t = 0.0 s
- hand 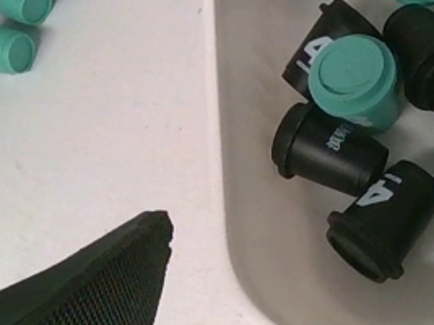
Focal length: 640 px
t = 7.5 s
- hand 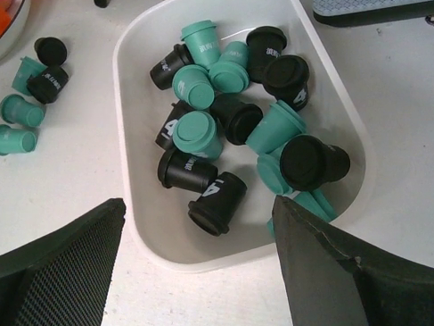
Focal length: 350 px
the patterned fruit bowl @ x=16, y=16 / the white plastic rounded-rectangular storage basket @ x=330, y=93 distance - 42.7cm
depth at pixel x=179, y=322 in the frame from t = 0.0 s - 29.3cm
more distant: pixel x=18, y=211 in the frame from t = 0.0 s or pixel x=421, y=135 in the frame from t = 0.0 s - pixel x=18, y=211 in the frame from t = 0.0 s
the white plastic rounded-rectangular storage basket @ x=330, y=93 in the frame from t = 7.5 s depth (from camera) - 24.0cm
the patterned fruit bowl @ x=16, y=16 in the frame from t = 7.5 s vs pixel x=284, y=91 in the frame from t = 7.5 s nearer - pixel x=284, y=91 in the frame from t = 7.5 s
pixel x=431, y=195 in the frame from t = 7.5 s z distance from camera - 24.4cm
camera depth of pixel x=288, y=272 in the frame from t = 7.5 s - 12.8cm
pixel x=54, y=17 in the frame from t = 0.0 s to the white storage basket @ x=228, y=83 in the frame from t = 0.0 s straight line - 18.9cm
